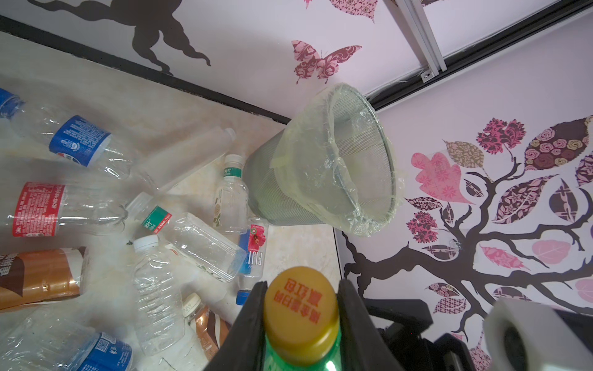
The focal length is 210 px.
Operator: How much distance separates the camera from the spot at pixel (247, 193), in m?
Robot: about 0.455 m
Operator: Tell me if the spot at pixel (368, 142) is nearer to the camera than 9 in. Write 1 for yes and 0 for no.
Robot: 0
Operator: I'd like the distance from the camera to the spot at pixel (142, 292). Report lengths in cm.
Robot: about 33.1 cm
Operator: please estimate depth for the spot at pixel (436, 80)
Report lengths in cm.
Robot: about 59.7 cm
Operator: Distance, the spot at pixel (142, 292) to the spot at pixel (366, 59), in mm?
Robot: about 672 mm
